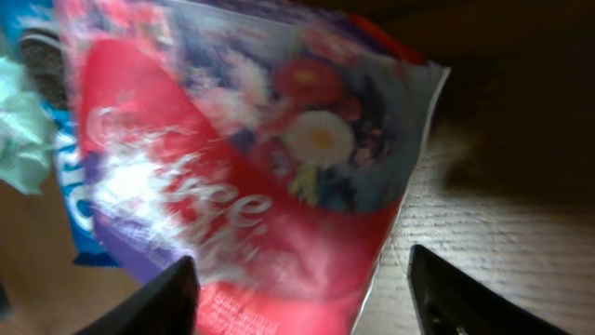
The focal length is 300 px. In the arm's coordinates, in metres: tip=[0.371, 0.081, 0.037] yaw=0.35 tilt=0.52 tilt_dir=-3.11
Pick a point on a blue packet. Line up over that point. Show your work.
Blue packet: at (30, 24)
Spot straight below the gripper: (294, 277)
Error right in the image ≈ -0.164 m
Error up in the image ≈ 0.088 m
Image right, in the arm's axes = (cos(yaw), sin(yaw)) = (cos(0.35), sin(0.35)) = (0.939, 0.343)
Image up, in the arm's axes = (-sin(yaw), cos(yaw)) = (-0.343, 0.939)
Move = error right · image right + error up · image up = -0.164 · (0.939, 0.343) + 0.088 · (-0.343, 0.939) = (-0.184, 0.026) m
New position = tip + move = (0.371, 0.081) + (-0.184, 0.026) = (0.187, 0.107) m
Length of the move = √((-0.184)² + 0.026²) = 0.186 m
Lined up to begin with (within 0.02 m)? 0.186 ≥ 0.02, so no
